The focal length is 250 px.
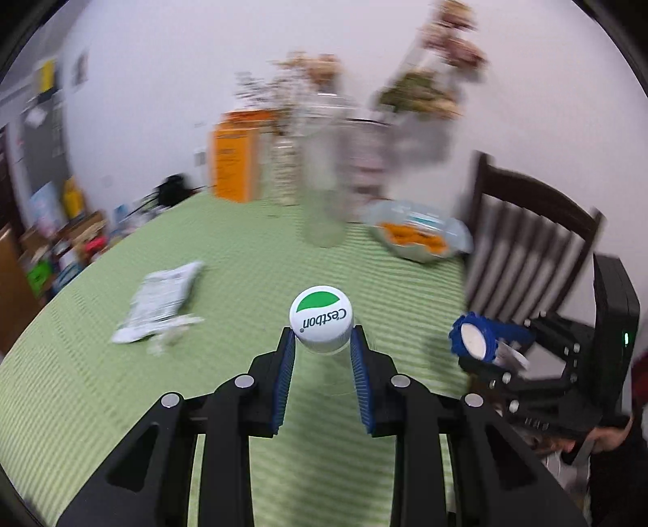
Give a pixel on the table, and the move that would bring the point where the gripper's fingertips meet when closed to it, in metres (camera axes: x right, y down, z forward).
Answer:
(250, 259), offset (-0.132, -0.060, 0.324)

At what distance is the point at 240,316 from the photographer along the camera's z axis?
1.127 ft

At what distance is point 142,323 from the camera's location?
0.989 ft

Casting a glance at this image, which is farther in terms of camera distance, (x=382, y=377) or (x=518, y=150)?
(x=518, y=150)

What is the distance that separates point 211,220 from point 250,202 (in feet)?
0.447

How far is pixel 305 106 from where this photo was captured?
1.133ft

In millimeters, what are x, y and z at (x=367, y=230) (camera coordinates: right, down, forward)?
(105, -96, 553)

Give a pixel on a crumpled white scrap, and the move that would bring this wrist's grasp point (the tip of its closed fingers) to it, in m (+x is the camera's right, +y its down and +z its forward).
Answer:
(174,328), offset (-0.215, 0.047, 0.184)

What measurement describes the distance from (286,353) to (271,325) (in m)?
0.246

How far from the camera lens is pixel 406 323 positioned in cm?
34.6

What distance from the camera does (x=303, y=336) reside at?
0.389 feet

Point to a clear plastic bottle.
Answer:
(320,324)

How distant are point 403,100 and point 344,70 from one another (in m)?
0.227

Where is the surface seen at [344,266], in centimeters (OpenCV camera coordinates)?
(4.1, -1.1, 44.6)

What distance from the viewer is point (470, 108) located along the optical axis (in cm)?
42.7

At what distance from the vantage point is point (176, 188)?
824mm

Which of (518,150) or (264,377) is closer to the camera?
(264,377)

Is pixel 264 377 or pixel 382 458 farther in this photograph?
pixel 382 458

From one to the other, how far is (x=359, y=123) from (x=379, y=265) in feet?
0.948

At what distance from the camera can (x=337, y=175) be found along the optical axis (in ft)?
1.362

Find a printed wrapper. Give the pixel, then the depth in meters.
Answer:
(162, 299), 0.343 meters
